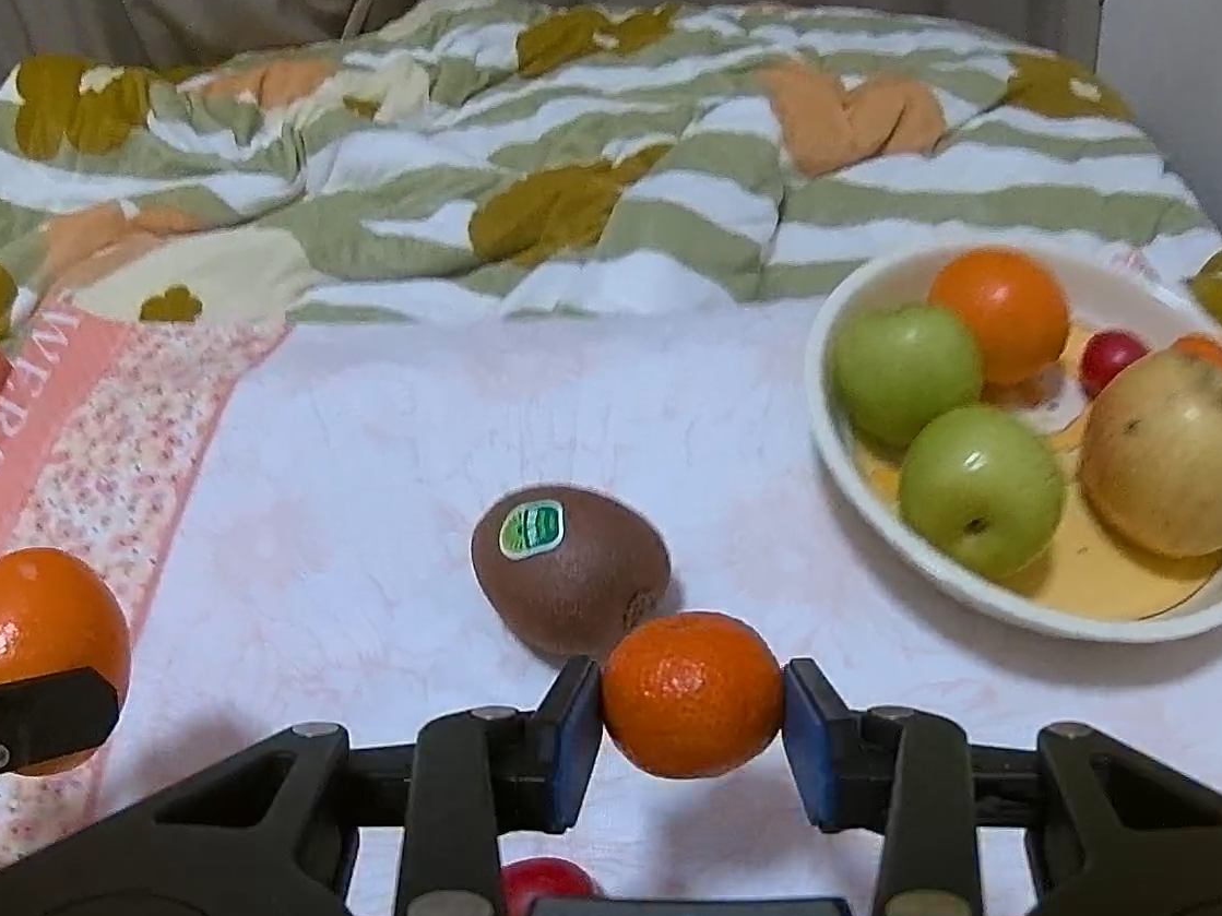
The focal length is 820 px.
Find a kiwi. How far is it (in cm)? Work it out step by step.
Location: (568, 563)
Endpoints: (505, 625), (625, 505)
Size in pixels = sqrt((625 - 505)^2 + (625 - 505)^2) = 170 px
Real size ≈ 5.1 cm
Distance from the camera = focal length * real size / size in pixels = 820 * 5.1 / 170 = 24.6 cm
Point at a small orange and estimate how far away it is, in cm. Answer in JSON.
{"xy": [689, 687], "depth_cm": 13.0}
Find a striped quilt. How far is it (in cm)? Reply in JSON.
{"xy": [489, 154], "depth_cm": 81.5}
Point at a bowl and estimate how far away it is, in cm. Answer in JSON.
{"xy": [1108, 297], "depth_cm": 32.3}
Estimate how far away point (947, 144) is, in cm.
80.0
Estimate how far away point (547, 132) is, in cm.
82.0
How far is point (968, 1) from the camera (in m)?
1.196
